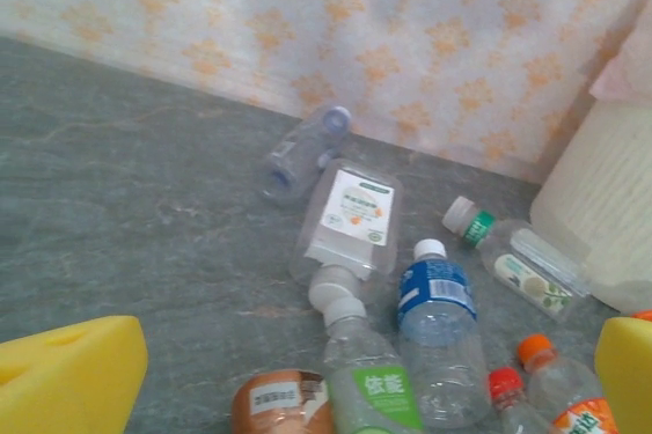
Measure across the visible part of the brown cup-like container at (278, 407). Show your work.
True span ≈ 5.6 cm
Edge pixels: (233, 408), (330, 408)
Span in pixels = 330 − 233 = 97 px
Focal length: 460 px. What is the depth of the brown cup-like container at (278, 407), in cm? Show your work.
Depth = focal length × true span / span in pixels = 460 × 5.6 / 97 = 26.6 cm
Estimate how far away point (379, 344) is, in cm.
31.4
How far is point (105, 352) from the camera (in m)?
0.08
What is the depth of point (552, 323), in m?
0.47
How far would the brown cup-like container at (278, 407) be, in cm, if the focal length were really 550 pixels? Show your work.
Depth = focal length × true span / span in pixels = 550 × 5.6 / 97 = 31.8 cm
